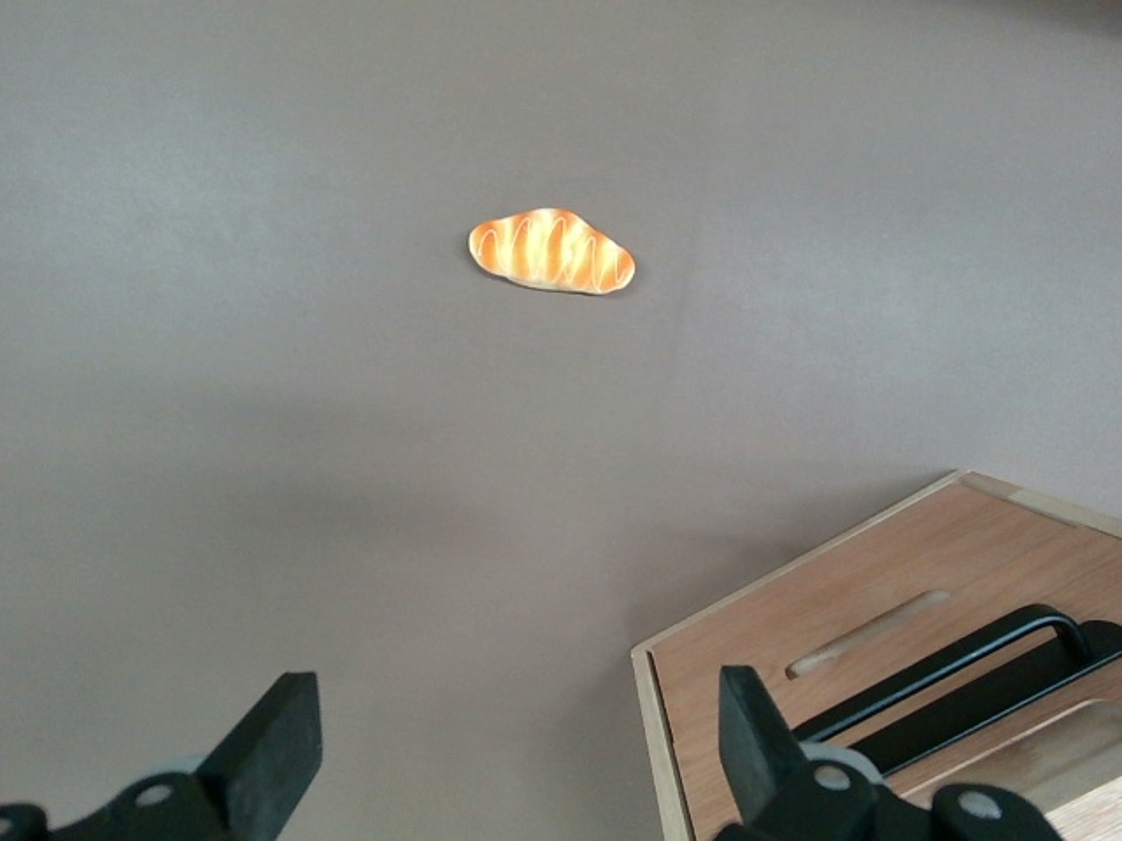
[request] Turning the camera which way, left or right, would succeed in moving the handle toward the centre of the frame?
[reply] right
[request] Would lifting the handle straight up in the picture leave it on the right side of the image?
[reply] yes
